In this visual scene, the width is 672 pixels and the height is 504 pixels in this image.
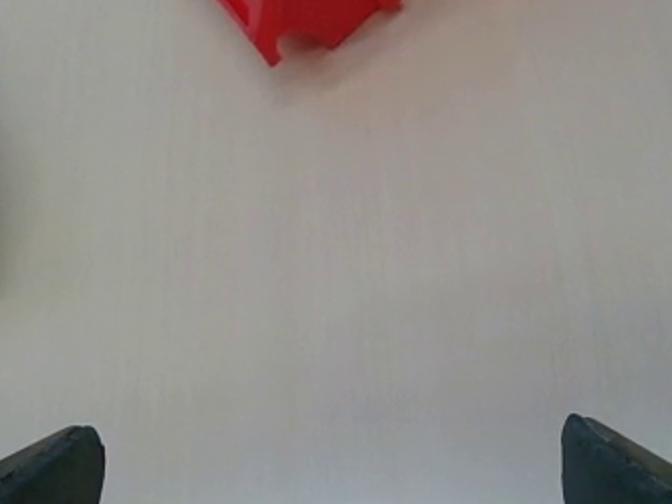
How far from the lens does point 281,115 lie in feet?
1.170

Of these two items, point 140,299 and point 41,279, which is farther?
point 41,279

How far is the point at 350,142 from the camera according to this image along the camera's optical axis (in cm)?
33.4

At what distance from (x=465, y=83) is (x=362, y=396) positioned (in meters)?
0.130

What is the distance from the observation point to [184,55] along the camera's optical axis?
0.400m

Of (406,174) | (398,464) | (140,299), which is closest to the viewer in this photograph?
(398,464)

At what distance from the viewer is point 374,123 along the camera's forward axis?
0.332m

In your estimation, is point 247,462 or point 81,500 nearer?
point 81,500

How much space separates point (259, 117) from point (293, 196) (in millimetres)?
48

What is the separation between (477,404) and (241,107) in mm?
180

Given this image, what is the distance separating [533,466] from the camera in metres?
0.248

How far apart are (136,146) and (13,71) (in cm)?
11.8

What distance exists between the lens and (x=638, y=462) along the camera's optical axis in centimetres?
11.3

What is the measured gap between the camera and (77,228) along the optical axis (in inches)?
15.10

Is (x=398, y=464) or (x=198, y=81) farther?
(x=198, y=81)

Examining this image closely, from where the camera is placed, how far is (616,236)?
0.268m

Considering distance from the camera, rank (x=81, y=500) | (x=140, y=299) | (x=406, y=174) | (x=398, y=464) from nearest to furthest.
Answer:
(x=81, y=500) → (x=398, y=464) → (x=406, y=174) → (x=140, y=299)

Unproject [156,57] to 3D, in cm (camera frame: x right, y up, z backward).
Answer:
(-8.9, 9.5, -40.8)

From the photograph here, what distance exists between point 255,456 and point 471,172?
0.134 metres

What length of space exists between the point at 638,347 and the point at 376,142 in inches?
5.29

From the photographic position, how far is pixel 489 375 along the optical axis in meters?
0.267

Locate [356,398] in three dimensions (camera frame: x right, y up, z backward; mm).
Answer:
(7, -53, -285)

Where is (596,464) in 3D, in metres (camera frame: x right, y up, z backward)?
(0.042, -0.034, -0.124)
